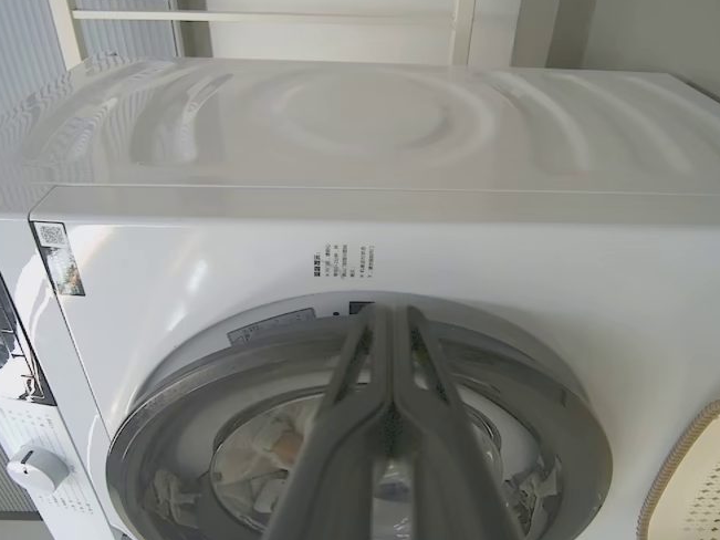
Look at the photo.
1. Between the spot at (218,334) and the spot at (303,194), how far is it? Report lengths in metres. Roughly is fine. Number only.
0.13
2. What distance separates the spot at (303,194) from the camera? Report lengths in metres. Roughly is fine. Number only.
0.40
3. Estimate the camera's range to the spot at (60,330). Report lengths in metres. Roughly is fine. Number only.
0.43
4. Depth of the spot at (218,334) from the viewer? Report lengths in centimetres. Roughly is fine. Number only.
43
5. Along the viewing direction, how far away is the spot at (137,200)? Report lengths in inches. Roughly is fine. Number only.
16
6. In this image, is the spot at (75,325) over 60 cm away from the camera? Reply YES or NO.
NO
